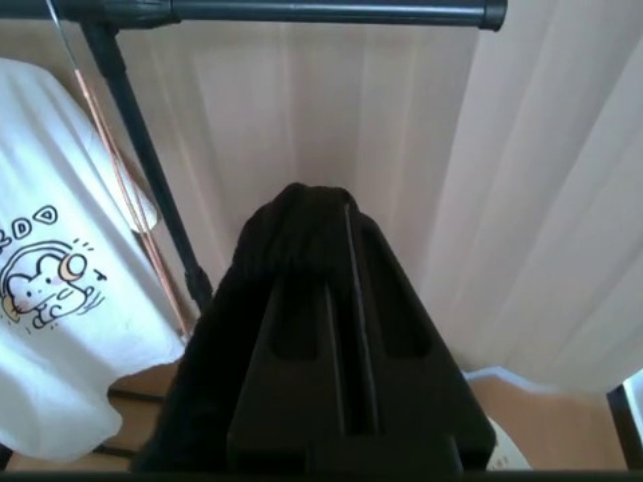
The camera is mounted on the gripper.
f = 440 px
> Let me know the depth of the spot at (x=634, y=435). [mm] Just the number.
1140
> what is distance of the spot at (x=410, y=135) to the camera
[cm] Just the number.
68.0
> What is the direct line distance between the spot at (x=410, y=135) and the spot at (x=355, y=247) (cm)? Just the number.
61.3
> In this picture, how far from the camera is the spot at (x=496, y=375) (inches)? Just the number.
51.6
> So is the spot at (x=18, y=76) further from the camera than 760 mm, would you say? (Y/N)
N
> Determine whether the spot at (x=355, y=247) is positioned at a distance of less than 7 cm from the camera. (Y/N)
N
